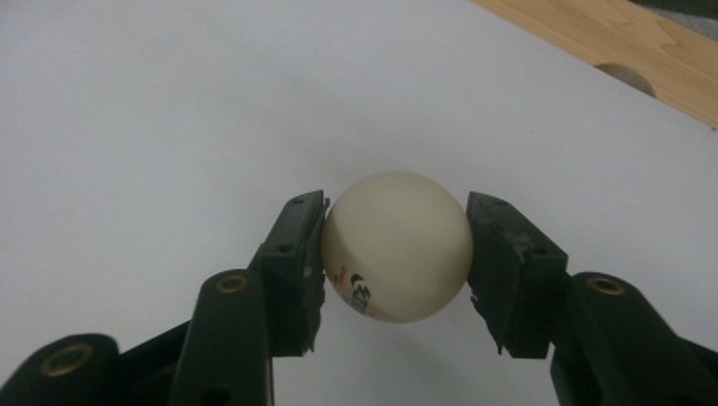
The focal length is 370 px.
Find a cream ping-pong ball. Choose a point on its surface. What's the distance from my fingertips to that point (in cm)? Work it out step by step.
Where the fingertips would meet: at (387, 224), depth ≈ 11.2 cm
Cream ping-pong ball: at (392, 269), depth ≈ 7.9 cm
Forward = object depth - fingertip depth = 7.9 - 11.2 = -3.3 cm
Right of the fingertips ≈ -0.2 cm
Down from the fingertips ≈ 0.8 cm
Straight-line distance = √(forward² + right² + down²) = √((-3.3)² + (-0.2)² + 0.8²) = 3.4 cm
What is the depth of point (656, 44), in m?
0.260
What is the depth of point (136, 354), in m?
0.062
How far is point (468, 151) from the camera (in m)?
0.202
